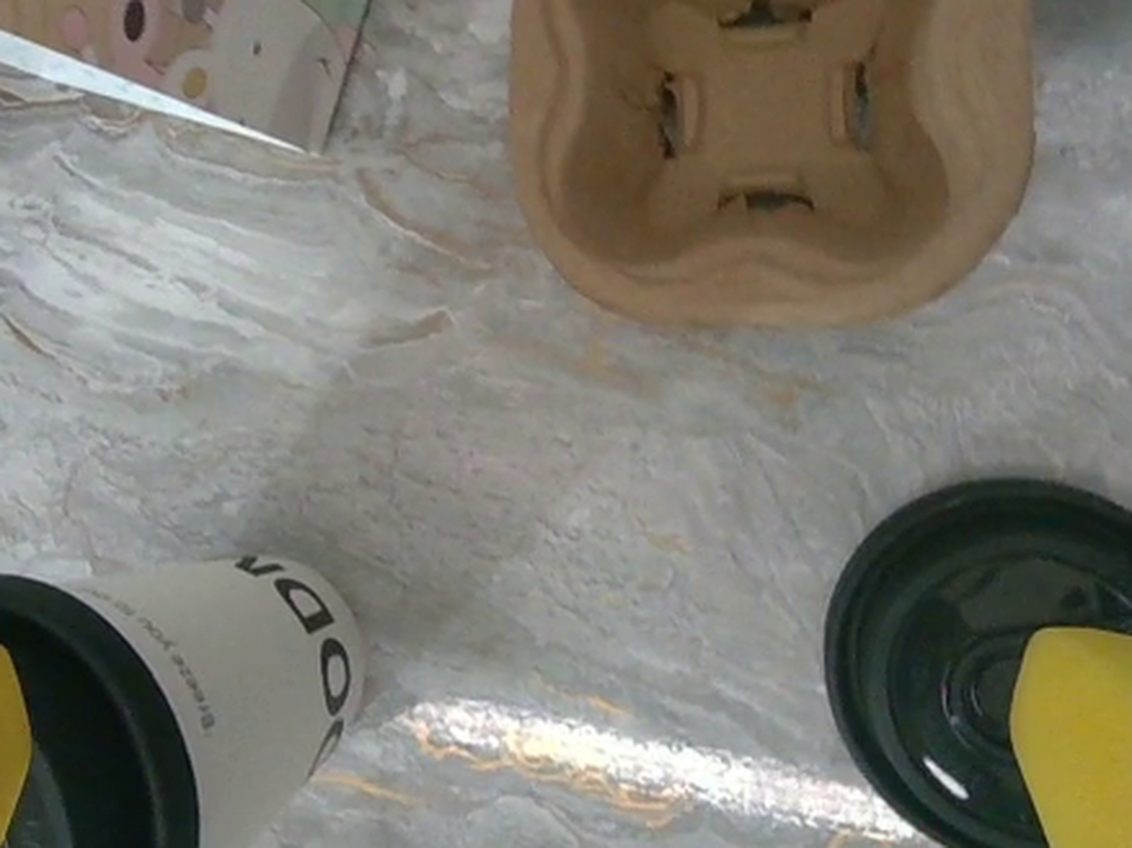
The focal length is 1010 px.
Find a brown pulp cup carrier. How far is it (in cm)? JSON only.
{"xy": [776, 71], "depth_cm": 24.7}
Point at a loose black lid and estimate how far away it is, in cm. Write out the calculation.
Position in the image: (973, 652)
Edges: (881, 795), (1131, 512)
Span in the image = √((1131 − 881)² + (795 − 512)²) = 378 px
Real span ≈ 8.8 cm
Distance from the camera = focal length × real span ÷ span in the image = 1010 × 8.8 ÷ 378 = 23.5 cm
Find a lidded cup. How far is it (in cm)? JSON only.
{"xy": [236, 678], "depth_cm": 21.9}
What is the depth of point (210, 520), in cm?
30.6
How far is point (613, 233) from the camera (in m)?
0.229
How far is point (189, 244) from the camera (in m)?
0.313
